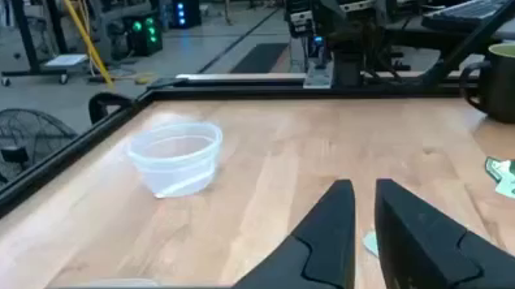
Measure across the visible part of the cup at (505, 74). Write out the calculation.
True size ≈ 11.8 cm
Endpoints: (505, 43), (505, 121)
Size in the image = 121 - 43 = 78 px
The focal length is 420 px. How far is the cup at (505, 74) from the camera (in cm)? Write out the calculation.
Distance = focal length × true size / size in the image = 420 × 11.8 / 78 = 63.5 cm
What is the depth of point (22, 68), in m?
3.963
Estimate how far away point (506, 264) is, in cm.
6.2
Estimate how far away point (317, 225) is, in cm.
7.7
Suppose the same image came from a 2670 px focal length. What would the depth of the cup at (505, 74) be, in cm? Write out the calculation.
Distance = focal length × true size / size in the image = 2670 × 11.8 / 78 = 403.9 cm
